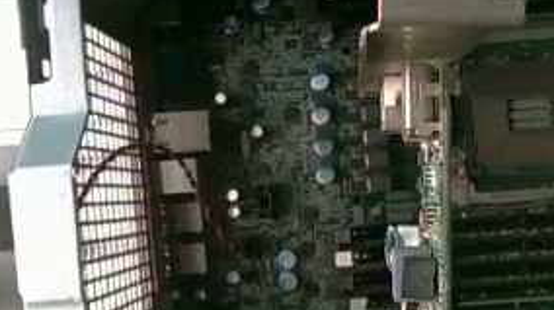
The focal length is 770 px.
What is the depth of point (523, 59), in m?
0.339
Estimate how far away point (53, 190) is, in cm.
19.6
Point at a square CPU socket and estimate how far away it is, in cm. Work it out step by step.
Position in the image: (531, 110)
Endpoints: (530, 63), (535, 168)
Span in pixels = √((535 − 530)² + (168 − 63)²) = 105 px
Actual span ≈ 4.6 cm
Distance from the camera = focal length × actual span / span in pixels = 770 × 4.6 / 105 = 33.7 cm
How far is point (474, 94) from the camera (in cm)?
33.9
